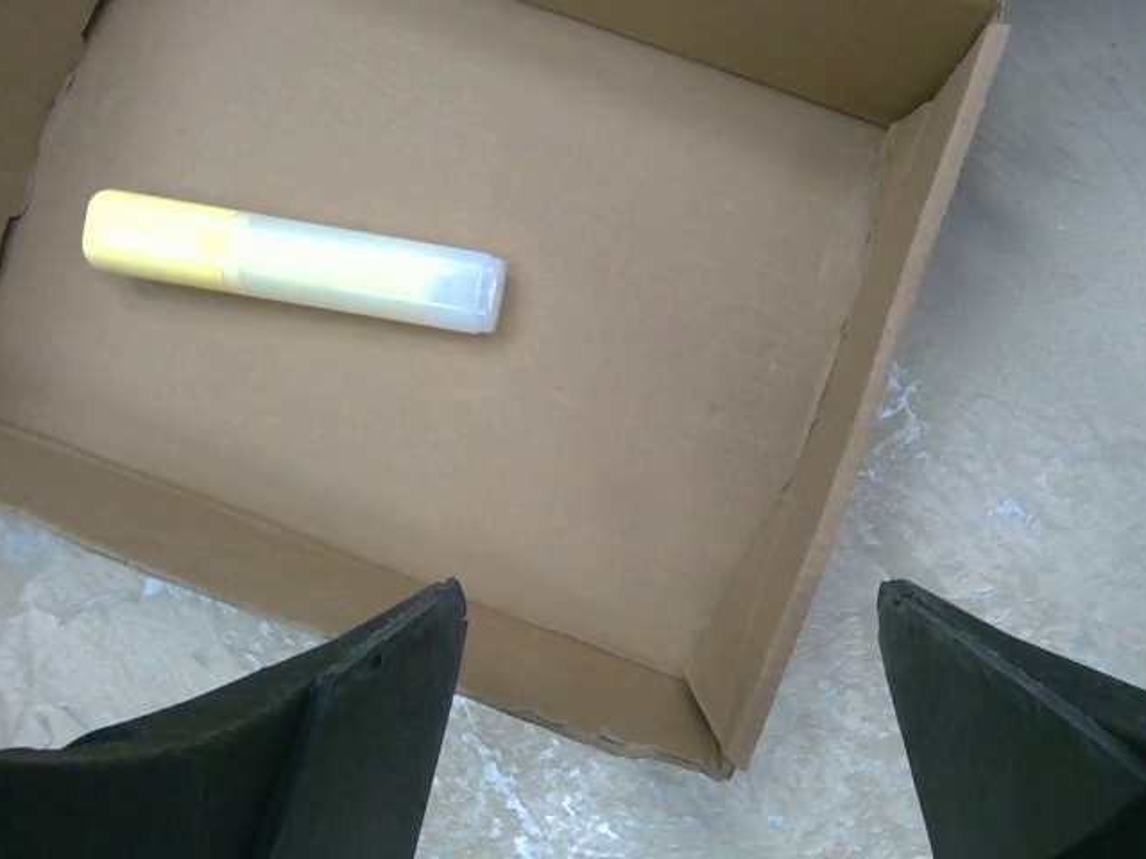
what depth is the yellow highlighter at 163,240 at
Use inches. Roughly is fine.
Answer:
About 9 inches.
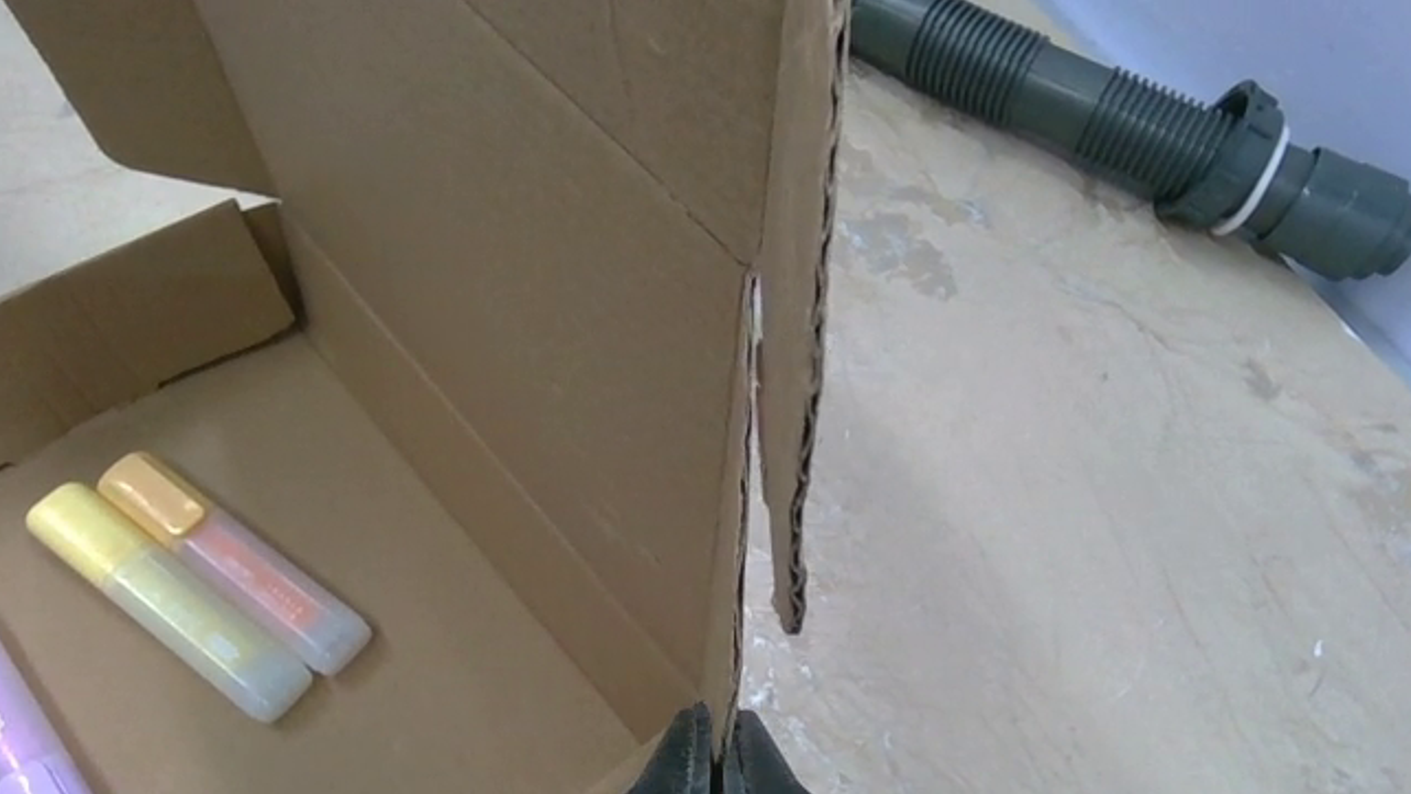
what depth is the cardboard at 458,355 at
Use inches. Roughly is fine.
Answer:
About 10 inches.
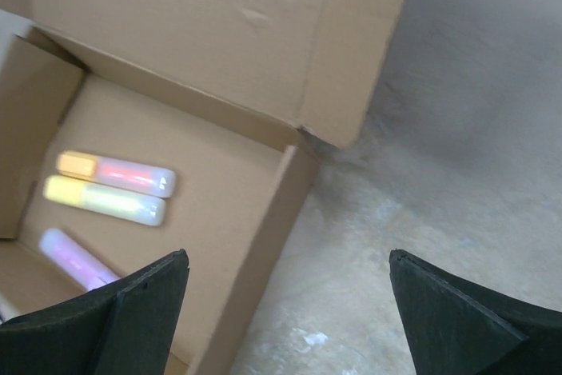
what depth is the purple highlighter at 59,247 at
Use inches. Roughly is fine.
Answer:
About 12 inches.
